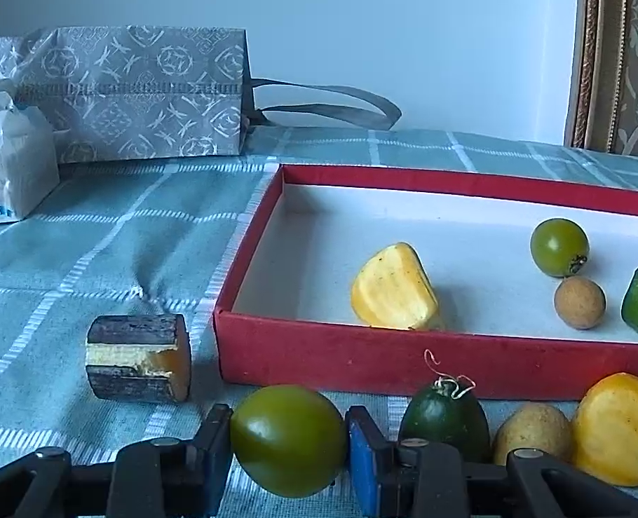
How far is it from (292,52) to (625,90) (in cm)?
48.0

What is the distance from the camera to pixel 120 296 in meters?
0.261

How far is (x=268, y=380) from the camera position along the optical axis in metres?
0.203

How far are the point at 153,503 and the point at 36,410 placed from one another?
145 mm

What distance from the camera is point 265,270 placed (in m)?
0.276

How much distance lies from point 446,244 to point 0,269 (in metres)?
0.278

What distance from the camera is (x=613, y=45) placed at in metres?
0.589

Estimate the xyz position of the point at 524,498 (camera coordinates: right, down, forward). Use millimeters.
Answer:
(35, 40, 77)

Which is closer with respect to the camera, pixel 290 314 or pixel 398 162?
pixel 290 314

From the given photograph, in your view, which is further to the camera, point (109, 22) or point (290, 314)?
point (109, 22)

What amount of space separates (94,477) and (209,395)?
0.114 m

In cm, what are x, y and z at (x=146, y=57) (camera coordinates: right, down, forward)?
(-15.2, -18.4, 43.0)

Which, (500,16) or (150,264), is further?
(500,16)

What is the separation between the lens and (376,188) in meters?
0.359

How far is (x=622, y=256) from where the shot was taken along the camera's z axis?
0.316m

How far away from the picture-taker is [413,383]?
0.196m

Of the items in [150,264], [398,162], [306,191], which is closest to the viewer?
[150,264]

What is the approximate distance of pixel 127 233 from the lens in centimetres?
32.8

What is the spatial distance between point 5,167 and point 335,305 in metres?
0.260

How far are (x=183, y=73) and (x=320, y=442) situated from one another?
0.400 metres

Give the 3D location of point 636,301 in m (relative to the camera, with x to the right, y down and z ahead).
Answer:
(0.164, 0.019, 0.233)

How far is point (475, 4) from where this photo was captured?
66.9 cm

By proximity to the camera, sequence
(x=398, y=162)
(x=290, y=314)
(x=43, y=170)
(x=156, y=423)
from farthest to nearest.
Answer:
(x=398, y=162) > (x=43, y=170) > (x=290, y=314) > (x=156, y=423)
